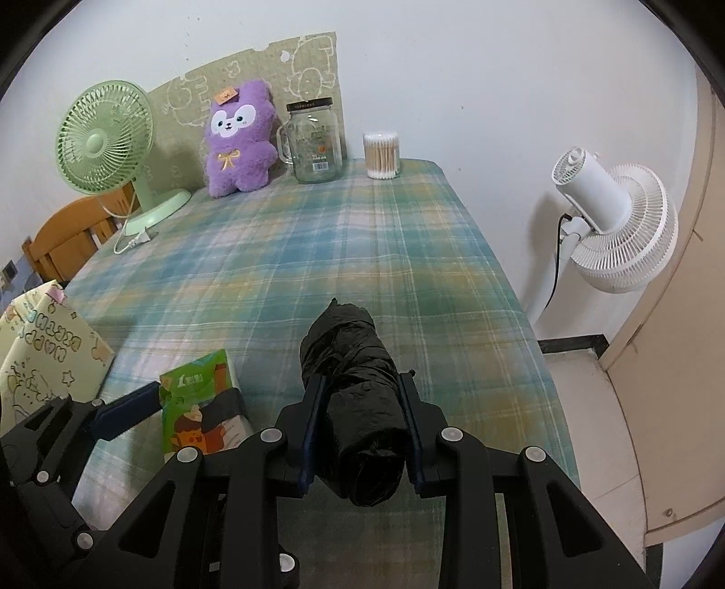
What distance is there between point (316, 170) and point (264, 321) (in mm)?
304

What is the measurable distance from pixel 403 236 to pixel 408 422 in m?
0.225

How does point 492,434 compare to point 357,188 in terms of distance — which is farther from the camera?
point 357,188

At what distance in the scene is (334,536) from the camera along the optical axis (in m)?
0.102

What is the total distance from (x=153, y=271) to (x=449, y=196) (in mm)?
406

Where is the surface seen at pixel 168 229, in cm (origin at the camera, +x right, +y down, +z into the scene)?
(-32.2, -13.8, 37.6)

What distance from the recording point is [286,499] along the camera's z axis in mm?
116

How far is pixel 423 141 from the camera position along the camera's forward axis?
46.2cm

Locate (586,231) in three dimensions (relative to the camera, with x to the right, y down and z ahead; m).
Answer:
(0.433, -0.153, 0.389)

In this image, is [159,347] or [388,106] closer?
[159,347]

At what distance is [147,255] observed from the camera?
0.323 m

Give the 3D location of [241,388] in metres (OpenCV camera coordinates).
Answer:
(-0.077, 0.050, 0.165)

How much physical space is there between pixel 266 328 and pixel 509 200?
0.591 m

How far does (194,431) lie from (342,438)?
8.8cm

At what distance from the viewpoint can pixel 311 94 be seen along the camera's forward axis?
40.0 cm

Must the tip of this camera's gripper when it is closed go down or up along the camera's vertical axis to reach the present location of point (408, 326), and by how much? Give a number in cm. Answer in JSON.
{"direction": "up", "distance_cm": 2.6}

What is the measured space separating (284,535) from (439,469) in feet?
0.319

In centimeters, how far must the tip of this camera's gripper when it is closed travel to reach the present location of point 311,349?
3.1

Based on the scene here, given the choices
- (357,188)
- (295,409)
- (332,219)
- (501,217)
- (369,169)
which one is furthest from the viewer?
(501,217)

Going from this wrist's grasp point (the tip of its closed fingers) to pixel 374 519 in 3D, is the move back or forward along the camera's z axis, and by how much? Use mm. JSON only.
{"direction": "back", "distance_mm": 22}

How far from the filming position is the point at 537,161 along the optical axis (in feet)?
1.500

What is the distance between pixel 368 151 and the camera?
0.386 meters

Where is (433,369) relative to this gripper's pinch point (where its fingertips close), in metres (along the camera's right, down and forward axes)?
(0.044, -0.001, 0.037)

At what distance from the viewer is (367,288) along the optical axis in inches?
8.78

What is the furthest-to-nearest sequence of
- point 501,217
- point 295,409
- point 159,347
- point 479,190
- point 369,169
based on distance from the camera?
point 501,217 → point 479,190 → point 369,169 → point 159,347 → point 295,409

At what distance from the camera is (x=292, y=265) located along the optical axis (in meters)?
0.254

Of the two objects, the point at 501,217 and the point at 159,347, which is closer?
the point at 159,347
